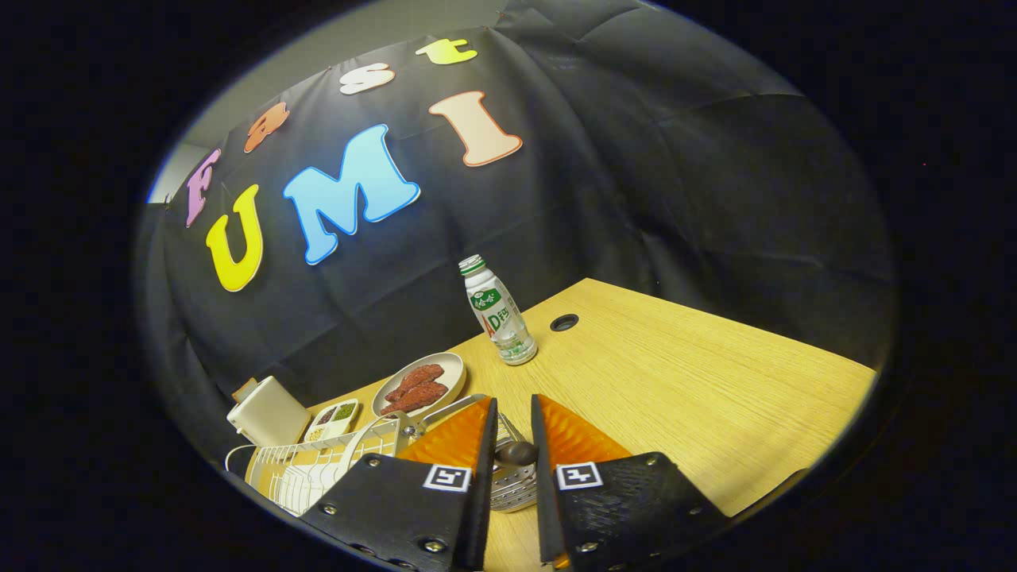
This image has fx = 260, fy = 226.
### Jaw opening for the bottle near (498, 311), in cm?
5.7

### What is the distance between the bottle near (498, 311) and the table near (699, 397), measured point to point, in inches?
10.6

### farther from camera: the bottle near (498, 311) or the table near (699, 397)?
bottle

